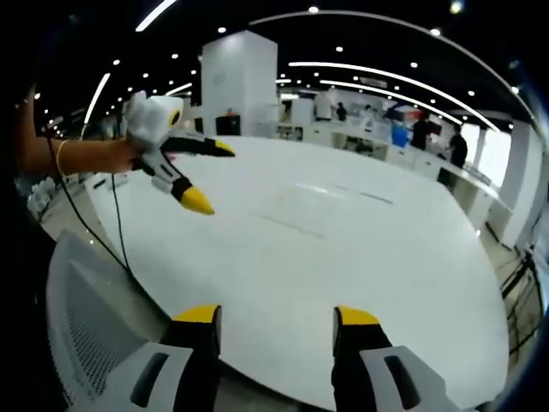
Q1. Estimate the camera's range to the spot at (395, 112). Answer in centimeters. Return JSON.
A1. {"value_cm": 346.8}

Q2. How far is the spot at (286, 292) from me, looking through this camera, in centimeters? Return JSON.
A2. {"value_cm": 26.3}

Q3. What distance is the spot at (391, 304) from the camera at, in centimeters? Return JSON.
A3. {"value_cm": 23.1}

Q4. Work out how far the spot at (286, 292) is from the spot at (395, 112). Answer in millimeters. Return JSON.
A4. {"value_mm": 5465}

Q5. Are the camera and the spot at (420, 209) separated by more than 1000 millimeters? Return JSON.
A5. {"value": false}

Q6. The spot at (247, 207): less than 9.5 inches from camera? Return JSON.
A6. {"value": false}

